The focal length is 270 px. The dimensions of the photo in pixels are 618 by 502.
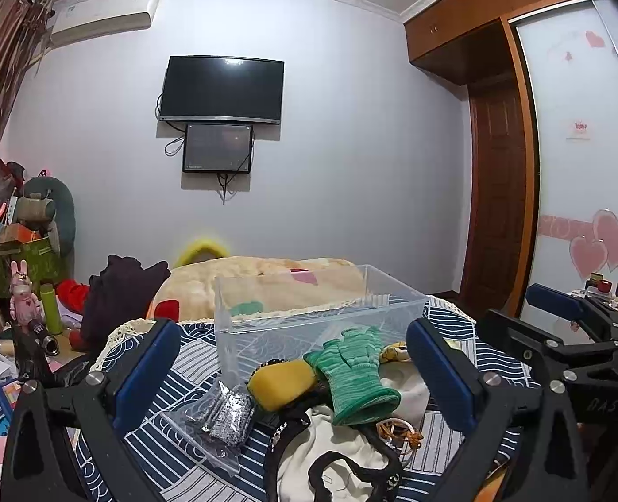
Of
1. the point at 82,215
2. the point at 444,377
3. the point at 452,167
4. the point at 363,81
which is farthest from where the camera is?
the point at 452,167

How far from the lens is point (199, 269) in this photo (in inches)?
33.37

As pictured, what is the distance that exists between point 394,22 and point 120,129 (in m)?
2.319

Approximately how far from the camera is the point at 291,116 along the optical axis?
157.7cm

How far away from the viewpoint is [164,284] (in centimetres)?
71.8

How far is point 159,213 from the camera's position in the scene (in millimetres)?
1432

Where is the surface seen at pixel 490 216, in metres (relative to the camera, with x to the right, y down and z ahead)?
(1.571, -0.286, 1.961)

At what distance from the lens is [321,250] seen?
1834 mm

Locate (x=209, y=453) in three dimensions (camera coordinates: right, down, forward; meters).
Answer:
(-0.073, 0.156, 0.156)

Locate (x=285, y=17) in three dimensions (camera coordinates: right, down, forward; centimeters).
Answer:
(-13.6, -165.2, 139.6)

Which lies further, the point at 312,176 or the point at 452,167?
the point at 452,167

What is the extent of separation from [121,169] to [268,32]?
1327 millimetres

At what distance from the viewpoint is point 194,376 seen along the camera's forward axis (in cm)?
27.2

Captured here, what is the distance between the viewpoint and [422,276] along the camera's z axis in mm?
2211

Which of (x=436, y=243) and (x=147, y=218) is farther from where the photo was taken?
(x=436, y=243)

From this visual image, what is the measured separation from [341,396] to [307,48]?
6.560ft

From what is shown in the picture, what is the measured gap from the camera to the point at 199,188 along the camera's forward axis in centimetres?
148.9

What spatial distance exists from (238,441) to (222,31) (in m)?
2.017

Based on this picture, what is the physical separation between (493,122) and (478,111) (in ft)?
0.701

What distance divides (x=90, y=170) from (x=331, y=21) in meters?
1.987

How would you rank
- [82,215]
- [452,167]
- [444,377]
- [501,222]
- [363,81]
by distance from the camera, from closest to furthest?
[444,377] → [82,215] → [363,81] → [501,222] → [452,167]

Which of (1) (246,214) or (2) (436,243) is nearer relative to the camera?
(1) (246,214)

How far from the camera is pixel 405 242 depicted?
206.7 cm
